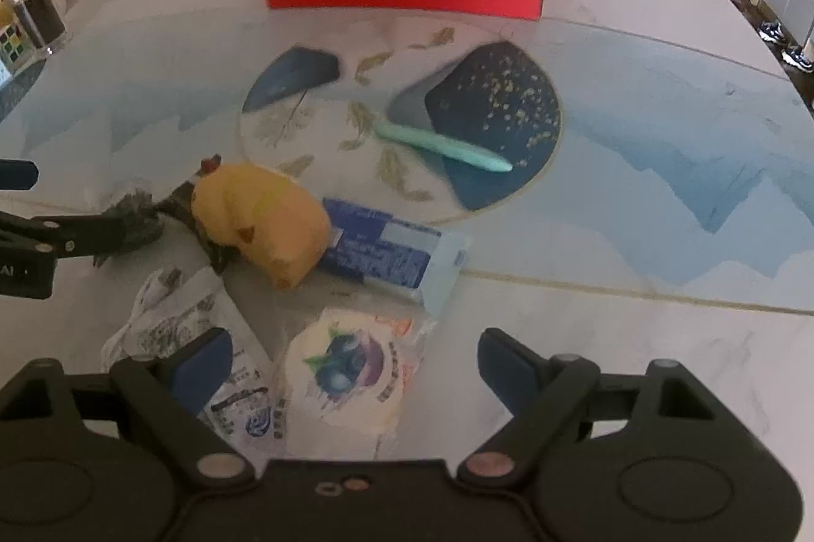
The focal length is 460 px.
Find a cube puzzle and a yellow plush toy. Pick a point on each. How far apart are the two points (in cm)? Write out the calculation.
Cube puzzle: at (4, 58), depth ≈ 47.2 cm
Yellow plush toy: at (261, 223), depth ≈ 20.3 cm
Offset in the image plane ≈ 52.2 cm
Depth offset = 47.2 − 20.3 = 26.9 cm
Total distance = √(offset in the image plane² + depth offset²) = √(52.2² + 26.9²) = 58.7 cm
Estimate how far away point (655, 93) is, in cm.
30.7
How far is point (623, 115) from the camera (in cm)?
29.6
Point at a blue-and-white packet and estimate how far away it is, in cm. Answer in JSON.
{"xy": [389, 251], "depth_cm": 23.4}
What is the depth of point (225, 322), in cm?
22.7
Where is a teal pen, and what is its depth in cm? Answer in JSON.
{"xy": [441, 144], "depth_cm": 28.4}
